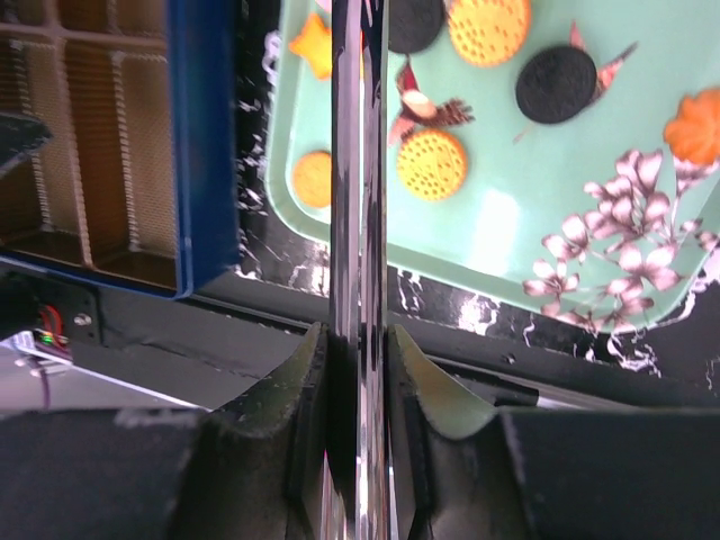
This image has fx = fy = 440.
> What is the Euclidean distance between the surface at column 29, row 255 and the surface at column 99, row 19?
20.3 cm
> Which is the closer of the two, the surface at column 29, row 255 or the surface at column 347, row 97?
the surface at column 347, row 97
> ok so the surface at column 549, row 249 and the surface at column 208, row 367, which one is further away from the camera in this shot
the surface at column 208, row 367
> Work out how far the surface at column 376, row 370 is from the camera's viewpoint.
12.2 cm
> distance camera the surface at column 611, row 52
25.9 cm
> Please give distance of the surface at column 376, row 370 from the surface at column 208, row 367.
37.3 cm
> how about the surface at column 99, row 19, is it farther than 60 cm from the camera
no
